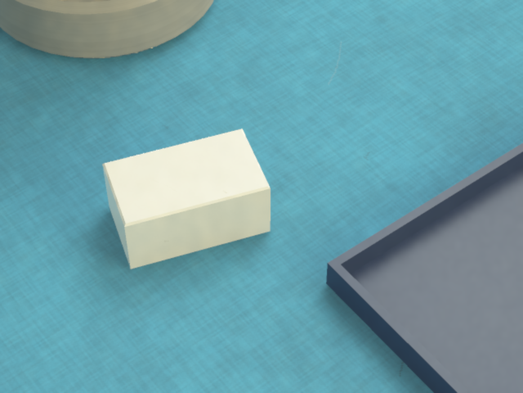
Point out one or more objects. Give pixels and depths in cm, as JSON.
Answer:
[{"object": "block", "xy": [187, 197], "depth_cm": 45.8}]

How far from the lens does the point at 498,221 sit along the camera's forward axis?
19.01 inches

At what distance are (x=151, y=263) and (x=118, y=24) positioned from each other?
0.13 meters

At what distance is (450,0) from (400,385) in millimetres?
234

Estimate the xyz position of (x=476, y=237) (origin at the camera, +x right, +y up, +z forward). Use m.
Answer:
(0.090, -0.017, 0.477)

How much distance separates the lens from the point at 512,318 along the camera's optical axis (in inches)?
17.71

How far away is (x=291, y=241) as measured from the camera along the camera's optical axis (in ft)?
1.57

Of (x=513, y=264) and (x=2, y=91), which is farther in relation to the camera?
(x=2, y=91)

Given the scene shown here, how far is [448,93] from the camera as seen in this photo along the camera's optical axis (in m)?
0.54

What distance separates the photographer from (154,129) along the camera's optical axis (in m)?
0.52

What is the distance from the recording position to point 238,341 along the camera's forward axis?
1.465 feet

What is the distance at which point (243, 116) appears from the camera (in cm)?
53.0

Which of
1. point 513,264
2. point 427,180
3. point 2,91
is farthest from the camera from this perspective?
point 2,91

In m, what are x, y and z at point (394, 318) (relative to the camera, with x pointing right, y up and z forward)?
(0.051, -0.047, 0.437)

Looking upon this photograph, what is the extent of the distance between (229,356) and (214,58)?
17.3 centimetres

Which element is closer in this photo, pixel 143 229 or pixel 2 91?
pixel 143 229

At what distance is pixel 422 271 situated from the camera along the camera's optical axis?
1.527ft
